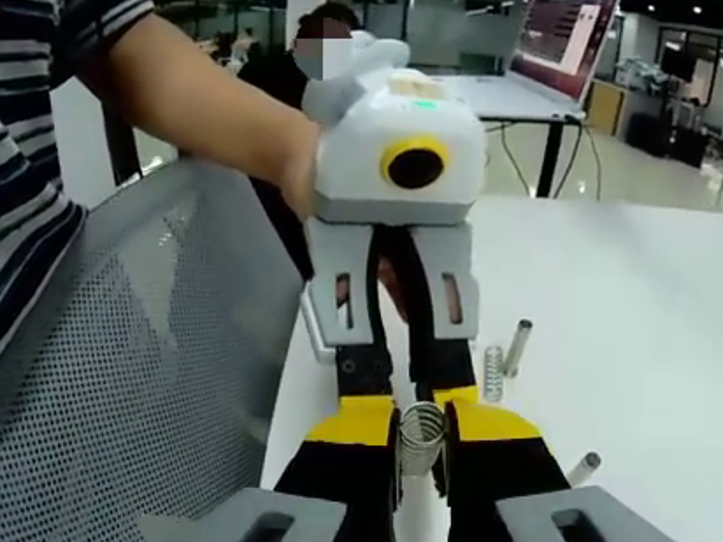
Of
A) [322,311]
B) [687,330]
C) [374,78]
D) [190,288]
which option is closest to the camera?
[374,78]

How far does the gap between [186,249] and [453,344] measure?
219mm

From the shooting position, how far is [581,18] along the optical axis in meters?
0.470

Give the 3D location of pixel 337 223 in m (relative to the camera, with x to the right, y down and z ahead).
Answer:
(-0.011, -0.022, 0.174)

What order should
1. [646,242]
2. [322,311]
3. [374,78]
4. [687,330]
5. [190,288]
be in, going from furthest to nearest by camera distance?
[646,242]
[687,330]
[190,288]
[322,311]
[374,78]

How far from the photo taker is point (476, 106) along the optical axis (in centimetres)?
54.7

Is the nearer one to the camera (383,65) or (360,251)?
(383,65)

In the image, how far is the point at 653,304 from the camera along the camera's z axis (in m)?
0.344

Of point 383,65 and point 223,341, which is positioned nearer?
point 383,65

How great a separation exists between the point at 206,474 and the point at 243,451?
0.130 ft

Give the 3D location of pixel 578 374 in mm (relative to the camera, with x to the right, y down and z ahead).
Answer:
(188, 96, 281)

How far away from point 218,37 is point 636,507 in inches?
272.02

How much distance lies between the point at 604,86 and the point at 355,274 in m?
5.597

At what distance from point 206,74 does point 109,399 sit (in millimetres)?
230

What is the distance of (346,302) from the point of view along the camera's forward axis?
0.531 ft

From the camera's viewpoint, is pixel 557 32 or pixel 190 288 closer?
pixel 190 288

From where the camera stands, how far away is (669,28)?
3290 mm

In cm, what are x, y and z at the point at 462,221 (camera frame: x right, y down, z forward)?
(5.0, -2.4, 18.0)

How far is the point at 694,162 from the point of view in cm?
351.2

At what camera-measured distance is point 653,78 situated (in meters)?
3.406

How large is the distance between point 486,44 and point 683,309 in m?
5.746

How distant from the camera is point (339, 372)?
0.148 m

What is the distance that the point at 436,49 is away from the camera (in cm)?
485.8
